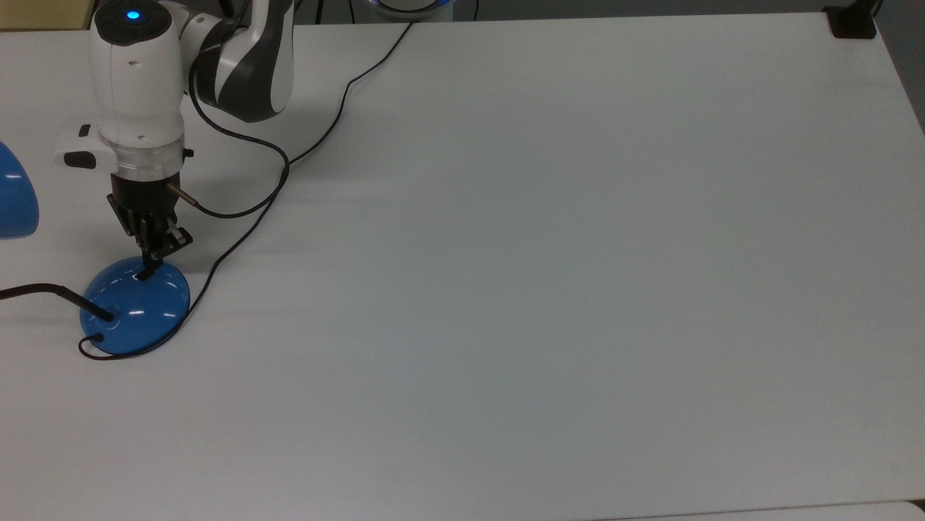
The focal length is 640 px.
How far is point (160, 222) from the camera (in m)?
0.777
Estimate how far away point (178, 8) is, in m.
0.697
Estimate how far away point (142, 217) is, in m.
0.793
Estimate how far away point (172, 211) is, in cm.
77.8
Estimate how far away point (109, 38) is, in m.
0.606
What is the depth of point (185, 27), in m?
0.694
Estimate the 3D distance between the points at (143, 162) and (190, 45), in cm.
13.6
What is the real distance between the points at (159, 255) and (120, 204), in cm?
8.9
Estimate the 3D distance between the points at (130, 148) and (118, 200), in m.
0.096
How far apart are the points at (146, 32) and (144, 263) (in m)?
0.348
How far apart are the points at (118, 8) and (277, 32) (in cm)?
15.3
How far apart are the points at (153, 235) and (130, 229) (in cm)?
3.6
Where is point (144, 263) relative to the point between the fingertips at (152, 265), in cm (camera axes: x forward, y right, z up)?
-1.3, -0.4, 0.2
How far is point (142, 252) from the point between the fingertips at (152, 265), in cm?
3.2
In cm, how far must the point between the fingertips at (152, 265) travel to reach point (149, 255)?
3.2
